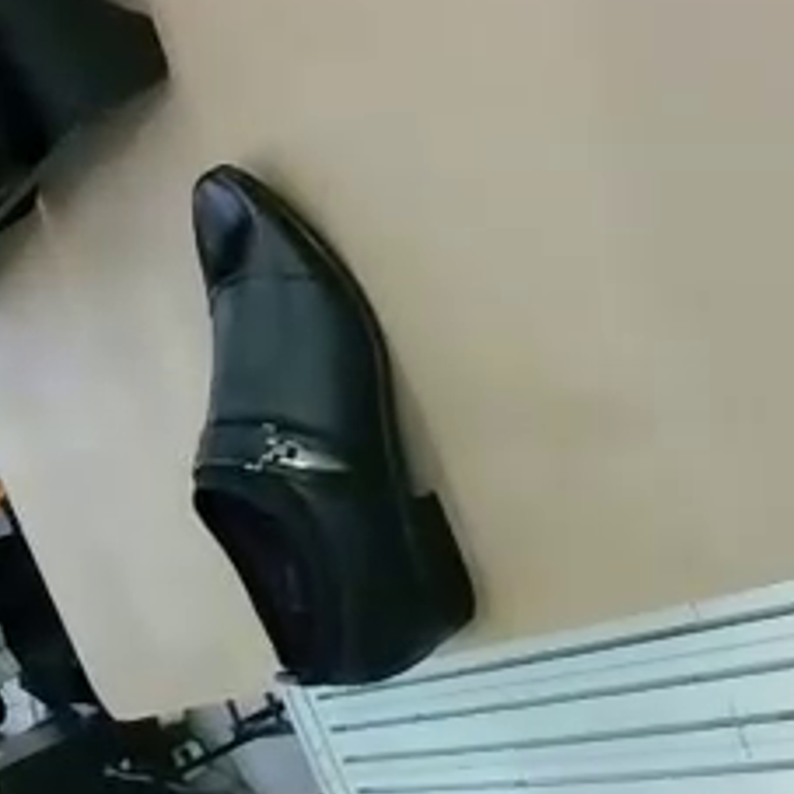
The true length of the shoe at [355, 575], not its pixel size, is 27.1cm.
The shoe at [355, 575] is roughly 10.1cm across.
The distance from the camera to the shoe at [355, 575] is 59.5cm.
